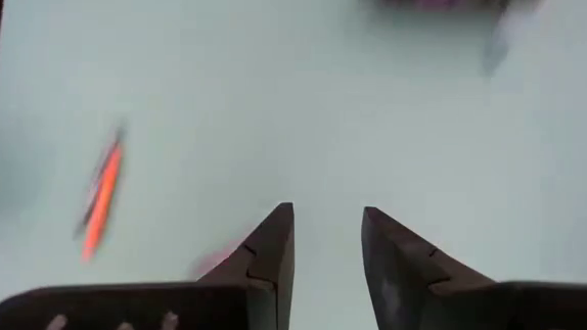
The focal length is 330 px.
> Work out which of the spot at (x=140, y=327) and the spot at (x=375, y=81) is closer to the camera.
The spot at (x=140, y=327)
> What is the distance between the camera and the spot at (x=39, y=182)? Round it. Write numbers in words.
Twelve inches
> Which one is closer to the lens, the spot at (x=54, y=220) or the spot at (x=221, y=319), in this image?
The spot at (x=221, y=319)
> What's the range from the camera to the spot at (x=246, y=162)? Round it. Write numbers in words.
Eleven inches
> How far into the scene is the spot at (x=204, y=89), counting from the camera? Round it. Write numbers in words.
Eleven inches
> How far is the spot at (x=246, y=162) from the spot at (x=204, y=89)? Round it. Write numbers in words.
Three inches
